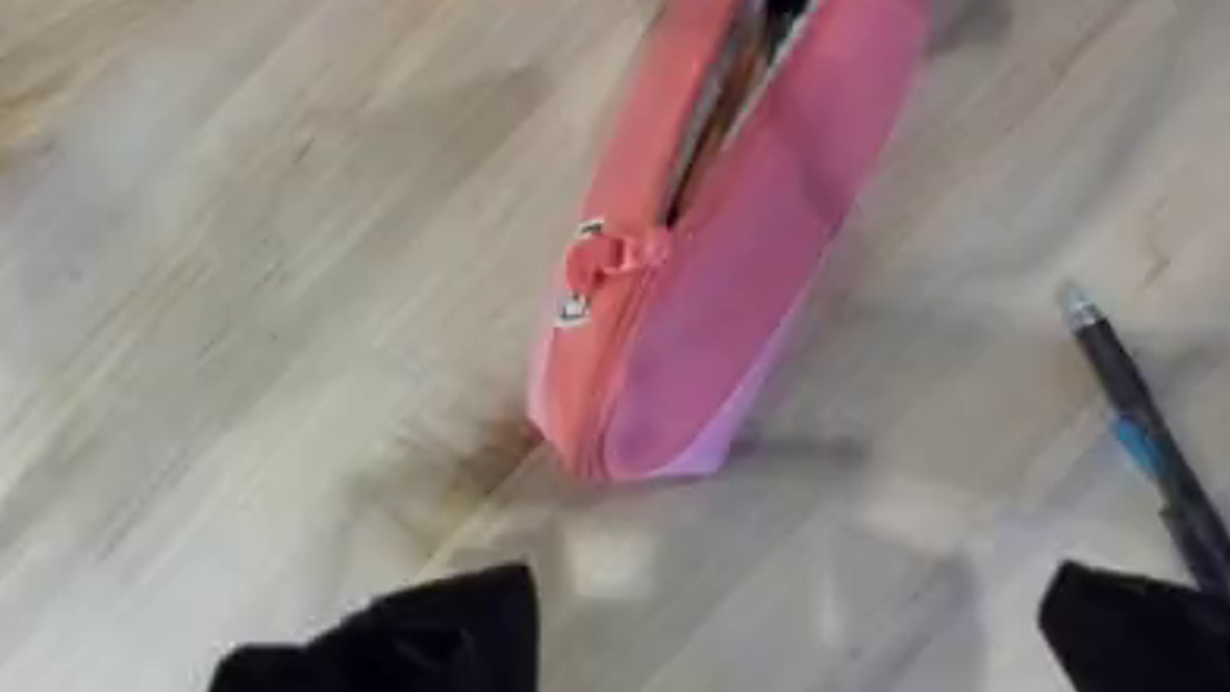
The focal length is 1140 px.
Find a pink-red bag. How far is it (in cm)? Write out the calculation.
Pixel: (712, 209)
Opposite edges: (609, 148), (831, 236)
Apparent span = √((831 - 609)² + (236 - 148)²) = 239 px
Real span ≈ 7.8 cm
Depth = focal length × real span / apparent span = 1140 × 7.8 / 239 = 37.2 cm
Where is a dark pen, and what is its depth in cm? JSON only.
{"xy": [1209, 552], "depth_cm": 41.2}
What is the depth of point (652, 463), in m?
0.397
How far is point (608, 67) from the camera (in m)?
0.440
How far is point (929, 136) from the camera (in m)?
0.432
